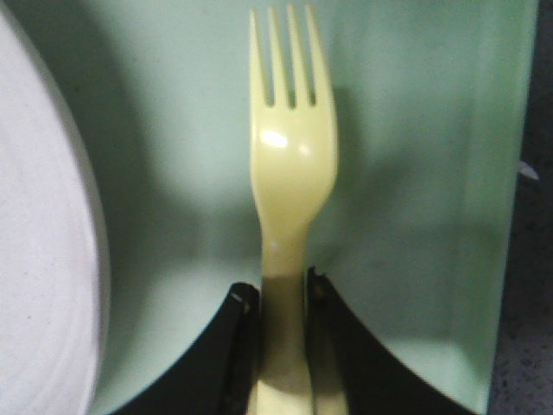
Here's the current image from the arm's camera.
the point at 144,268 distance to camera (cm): 14.6
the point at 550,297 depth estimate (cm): 13.3
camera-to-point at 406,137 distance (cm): 12.7
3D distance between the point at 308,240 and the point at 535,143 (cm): 7.2
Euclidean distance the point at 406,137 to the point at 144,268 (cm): 9.5
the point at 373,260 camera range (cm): 13.5
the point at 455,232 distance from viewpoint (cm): 13.0
